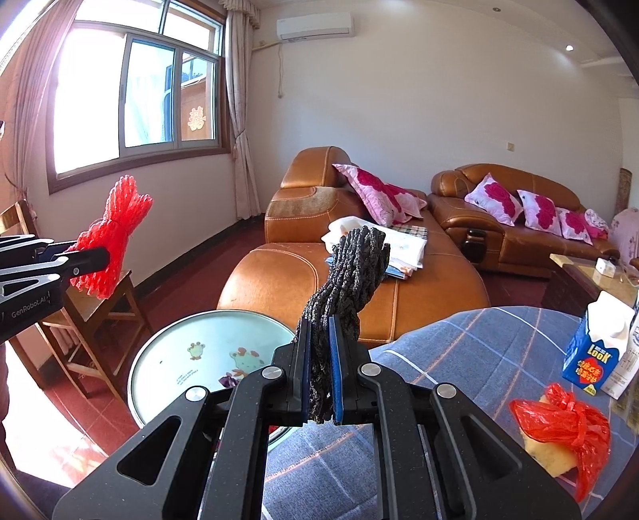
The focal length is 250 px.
The spot at (262, 295) sits 0.82 m from the camera.
The distance from the camera to the spot at (415, 150) is 2.13 m.
The real-world distance between the spot at (179, 355) and the spot at (262, 295) is approximately 0.53 m.
The spot at (292, 266) and the spot at (166, 153) sit about 1.38 m from each other.
From the viewpoint of this photo, the spot at (408, 170) is 2.23 m away.
